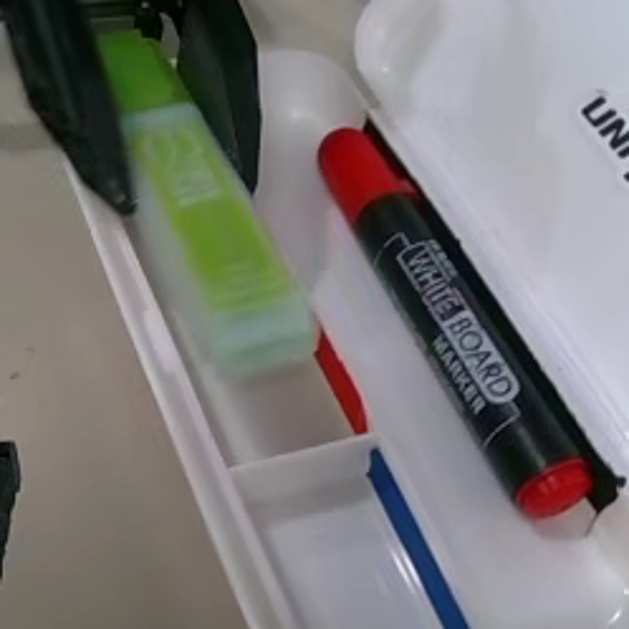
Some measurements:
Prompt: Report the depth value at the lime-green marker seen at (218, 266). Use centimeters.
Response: 22.8 cm, roughly.

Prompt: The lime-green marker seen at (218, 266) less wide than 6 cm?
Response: yes

